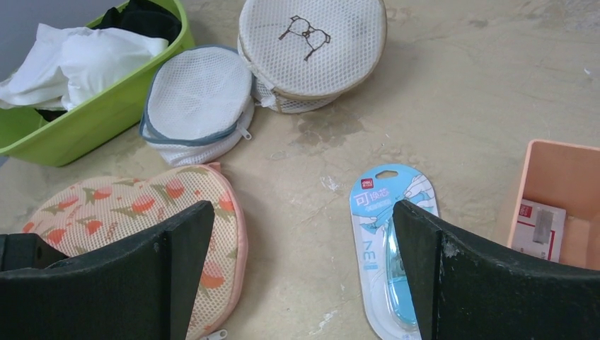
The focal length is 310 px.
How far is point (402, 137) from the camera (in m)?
0.331
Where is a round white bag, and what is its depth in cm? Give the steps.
Location: (311, 42)
Edges: (242, 56), (380, 56)
Apparent span = 380 - 242 = 138 px
Real span ≈ 15.2 cm
Distance = focal length · real span / apparent span = 310 · 15.2 / 138 = 34.1 cm
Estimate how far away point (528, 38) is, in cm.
35.1
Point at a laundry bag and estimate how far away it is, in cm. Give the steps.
Location: (199, 111)
Edges: (145, 108), (253, 102)
Apparent span = √((253 - 145)² + (108 - 102)²) = 108 px
Real span ≈ 15.1 cm
Distance = focal length · real span / apparent span = 310 · 15.1 / 108 = 43.3 cm
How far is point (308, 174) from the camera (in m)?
0.342
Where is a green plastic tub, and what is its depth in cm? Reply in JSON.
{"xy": [40, 142], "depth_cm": 42.5}
